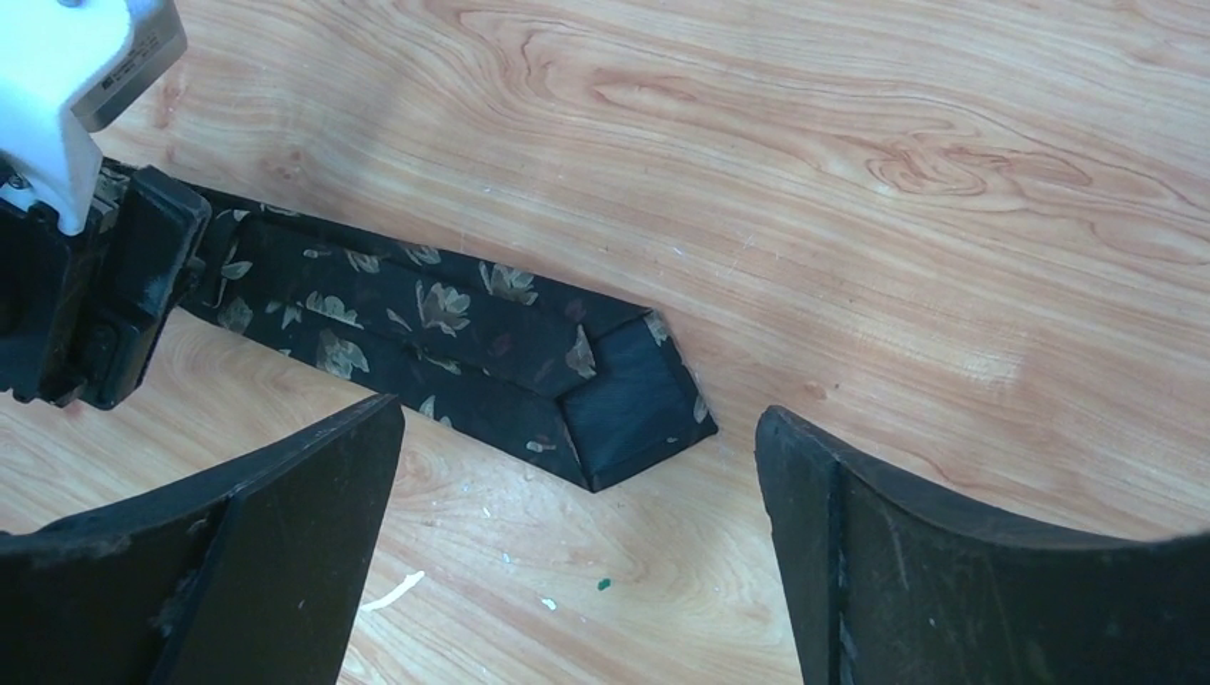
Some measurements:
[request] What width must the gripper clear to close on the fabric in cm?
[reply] 7.3
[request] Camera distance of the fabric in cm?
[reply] 25.5
